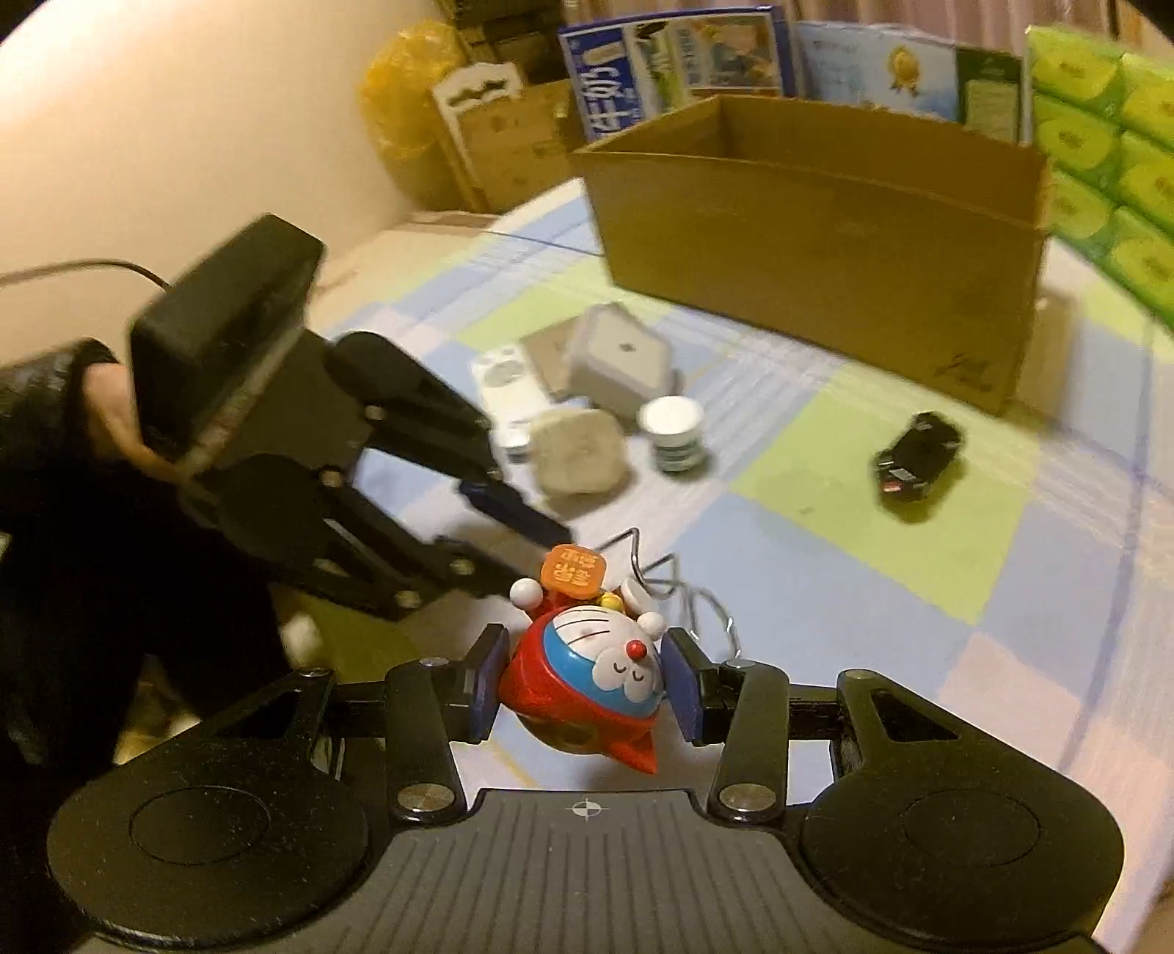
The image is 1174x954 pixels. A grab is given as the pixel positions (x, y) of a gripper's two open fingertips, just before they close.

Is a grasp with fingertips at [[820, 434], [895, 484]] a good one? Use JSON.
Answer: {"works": false, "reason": "finger_hits_object"}

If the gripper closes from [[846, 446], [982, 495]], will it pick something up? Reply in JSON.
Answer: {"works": true}

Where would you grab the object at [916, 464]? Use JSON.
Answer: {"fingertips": [[879, 445], [955, 498]]}

